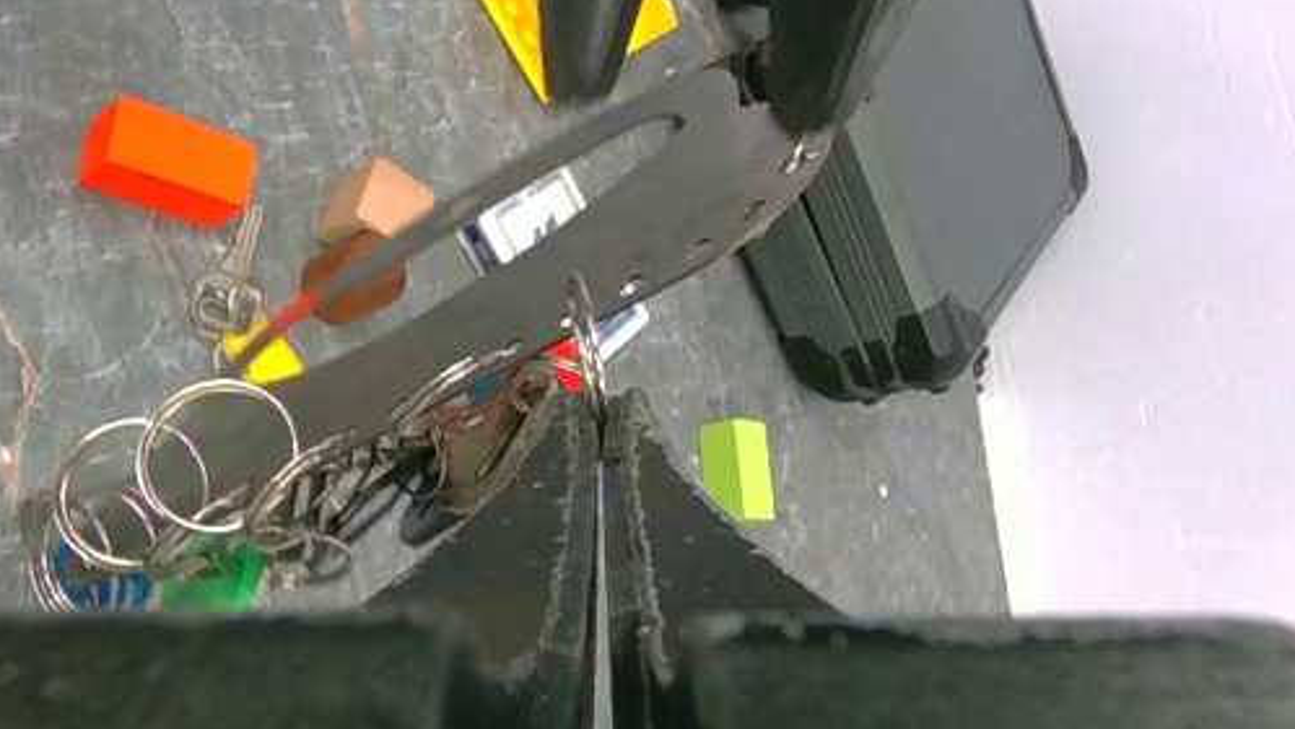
To reach the black case seen at (891,265) from the image centre, should the gripper move away from or towards the image's left edge?
=> Away from
If this photo were printed as a transparency, would the black case seen at (891,265) appear on the right or left when viewed face-down?
=> Left
